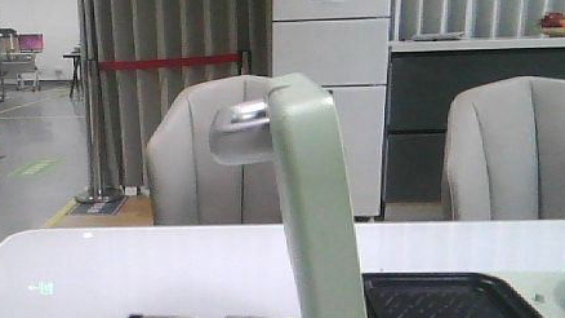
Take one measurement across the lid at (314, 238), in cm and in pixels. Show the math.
Actual size ≈ 3.7 cm
Edges: (288, 242), (355, 233)
Apparent size = √((355 - 288)² + (242 - 233)²) = 68 px
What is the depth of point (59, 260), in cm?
82.2
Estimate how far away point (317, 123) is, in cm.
30.8
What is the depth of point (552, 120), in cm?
134.6
